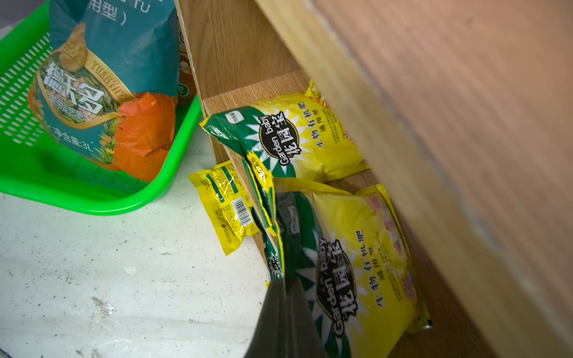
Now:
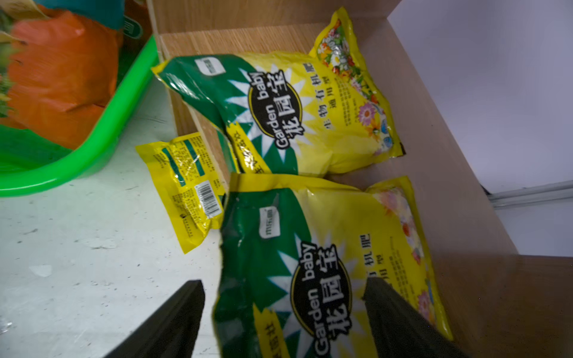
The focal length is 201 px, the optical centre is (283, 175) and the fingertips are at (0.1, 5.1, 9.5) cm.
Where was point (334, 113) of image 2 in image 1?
[324, 135]
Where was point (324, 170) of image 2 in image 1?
[319, 178]
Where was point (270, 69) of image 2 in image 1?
[273, 112]
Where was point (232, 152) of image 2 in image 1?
[251, 171]
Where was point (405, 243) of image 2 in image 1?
[388, 237]
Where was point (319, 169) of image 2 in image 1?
[313, 177]
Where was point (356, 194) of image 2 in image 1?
[349, 197]
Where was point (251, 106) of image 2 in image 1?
[261, 139]
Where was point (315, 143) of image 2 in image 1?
[309, 159]
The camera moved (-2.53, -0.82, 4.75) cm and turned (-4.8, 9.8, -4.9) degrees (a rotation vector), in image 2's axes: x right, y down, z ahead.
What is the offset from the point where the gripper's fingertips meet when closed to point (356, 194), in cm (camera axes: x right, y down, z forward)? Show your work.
In image 1: (349, 197)
Lens distortion: small
Corrected for the turn = (349, 197) rotated by (4.8, -9.8, 4.9) degrees = (311, 183)
Parallax in x = 311 - 356 = -45 px
Pixels from centre = 311 - 283 = 28 px
Depth = (focal length * move right - pixels from centre * move ahead) / parallax = (201 * (-2.53) - 28 * 4.75) / (-45) = (-508.53 - 133) / (-45) = -641.53 / (-45) = 14.3 cm
Right of the camera = (x - centre x) * depth / focal length = (356 - 283) * 14.3 / 201 = 5.2 cm
Down from the camera = (y - centre y) * depth / focal length = (194 - 175) * 14.3 / 201 = 1.4 cm
From the fingertips = (right, down, depth) - fingertips = (5.2, 1.4, 14.3) - (0.1, 5.1, 9.5) = (5.1, -3.7, 4.8) cm
Between the fingers? no
